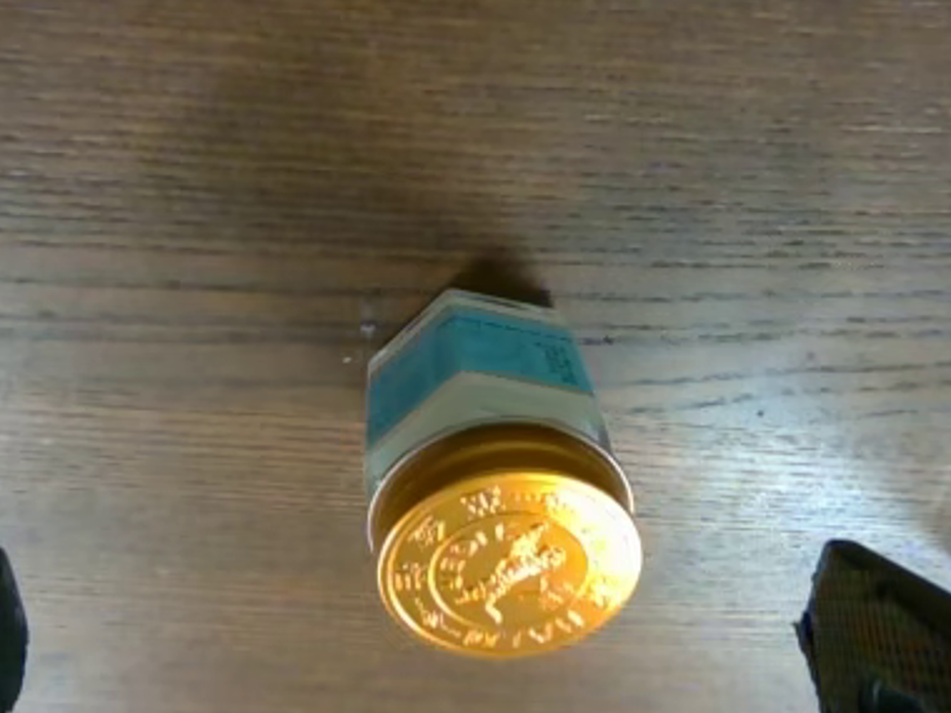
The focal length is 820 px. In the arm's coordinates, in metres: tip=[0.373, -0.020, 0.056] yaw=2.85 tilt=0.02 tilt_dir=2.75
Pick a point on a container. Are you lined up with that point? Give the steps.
Container: at (501, 529)
Going straight down, the gripper lands at: (414, 473)
Offset right in the image ≈ 0.012 m
Offset up in the image ≈ -0.006 m
Image right, in the arm's axes = (cos(yaw), sin(yaw)) = (cos(2.85), sin(2.85)) = (-0.958, 0.287)
Image up, in the arm's axes = (-sin(yaw), cos(yaw)) = (-0.287, -0.958)
Move = offset right × image right + offset up × image up = 0.012 × (-0.958, 0.287) + (-0.006) × (-0.287, -0.958) = (-0.010, 0.009) m
New position = tip + move = (0.373, -0.020) + (-0.010, 0.009) = (0.363, -0.011) m
Length of the move = √((-0.010)² + 0.009²) = 0.013 m
Lined up (within 0.02 m)? 0.013 < 0.02, so yes
